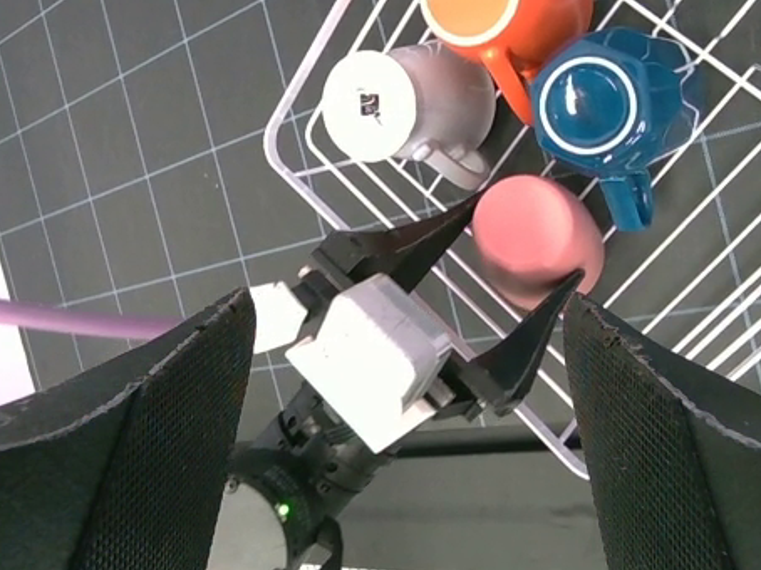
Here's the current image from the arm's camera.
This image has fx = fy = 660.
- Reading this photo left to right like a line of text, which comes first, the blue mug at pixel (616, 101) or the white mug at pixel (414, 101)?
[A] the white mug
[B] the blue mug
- A
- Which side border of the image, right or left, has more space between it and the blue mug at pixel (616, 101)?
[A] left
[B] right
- A
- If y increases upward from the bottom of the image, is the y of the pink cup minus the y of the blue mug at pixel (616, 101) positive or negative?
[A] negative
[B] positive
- A
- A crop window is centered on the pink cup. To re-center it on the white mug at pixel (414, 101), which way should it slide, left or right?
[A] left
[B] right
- A
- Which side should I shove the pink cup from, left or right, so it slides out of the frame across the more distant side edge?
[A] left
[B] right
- B
